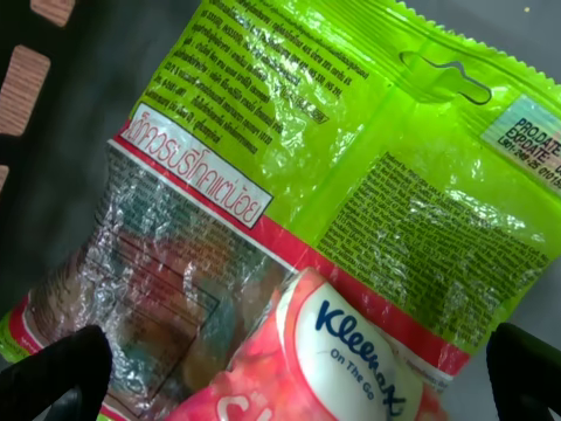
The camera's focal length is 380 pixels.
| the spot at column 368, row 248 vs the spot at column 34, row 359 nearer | The spot at column 34, row 359 |
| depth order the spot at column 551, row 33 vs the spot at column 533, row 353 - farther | The spot at column 551, row 33 |
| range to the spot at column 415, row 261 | 13 centimetres |
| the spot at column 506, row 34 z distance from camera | 14 centimetres |
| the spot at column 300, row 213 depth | 13 centimetres |
